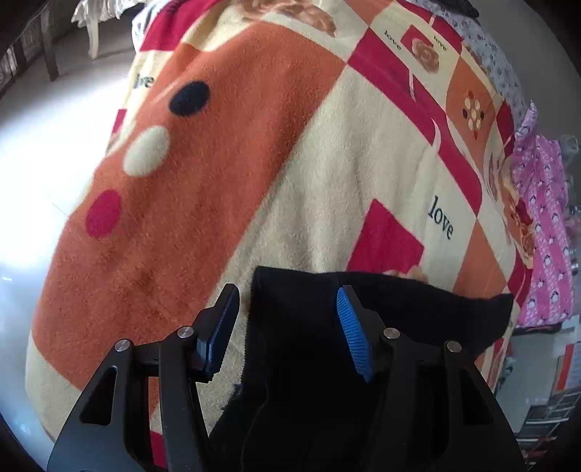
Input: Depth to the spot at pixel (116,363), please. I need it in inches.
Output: 2.1 in.
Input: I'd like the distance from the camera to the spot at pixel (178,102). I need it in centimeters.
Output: 13.1 cm.
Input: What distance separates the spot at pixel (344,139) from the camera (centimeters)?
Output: 17.3 cm.
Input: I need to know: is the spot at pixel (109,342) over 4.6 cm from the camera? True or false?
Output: True.
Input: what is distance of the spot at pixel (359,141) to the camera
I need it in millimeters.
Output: 178 mm.
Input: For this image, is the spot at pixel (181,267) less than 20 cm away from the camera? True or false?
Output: True.
